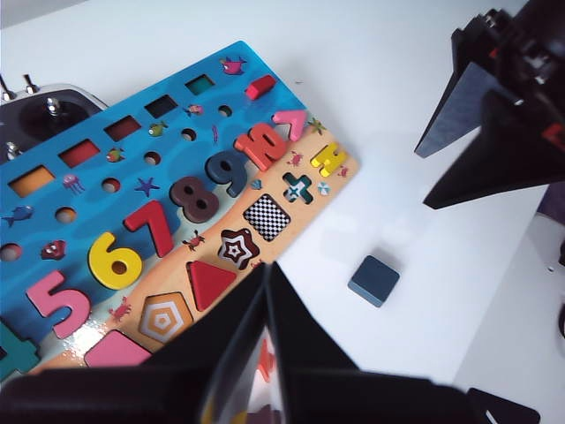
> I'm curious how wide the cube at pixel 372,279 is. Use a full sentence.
The estimated width of the cube at pixel 372,279 is 3 cm.
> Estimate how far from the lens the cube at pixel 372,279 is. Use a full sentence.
The distance between the lens and the cube at pixel 372,279 is 34 cm.
